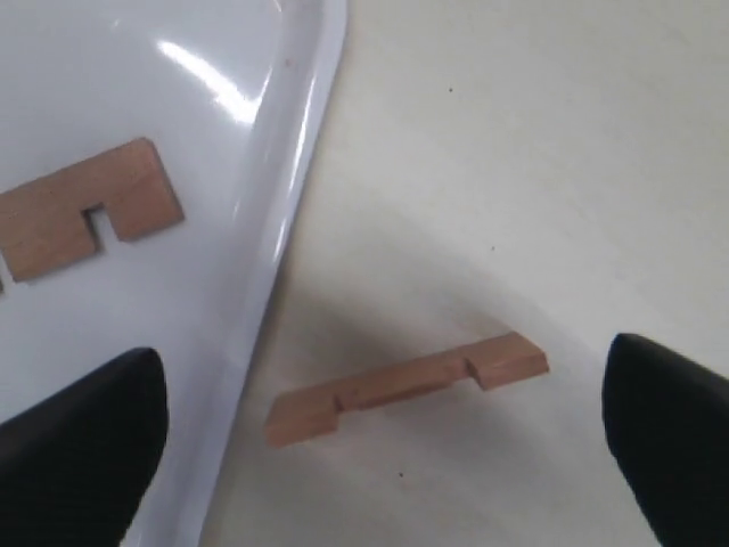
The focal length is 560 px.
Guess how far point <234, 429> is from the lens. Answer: I'd say 16.9 cm.
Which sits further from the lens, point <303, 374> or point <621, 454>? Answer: Point <303, 374> is the farther one.
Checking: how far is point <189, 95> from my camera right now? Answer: 16.6 cm, roughly.
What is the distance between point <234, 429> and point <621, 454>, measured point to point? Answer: Looks like 10.7 cm.
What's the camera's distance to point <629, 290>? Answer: It's roughly 17.1 cm from the lens.
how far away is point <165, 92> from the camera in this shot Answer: About 16.6 cm from the camera.
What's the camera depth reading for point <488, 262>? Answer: That's 17.0 cm.
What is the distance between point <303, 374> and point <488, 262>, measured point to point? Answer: Best guess: 6.5 cm.
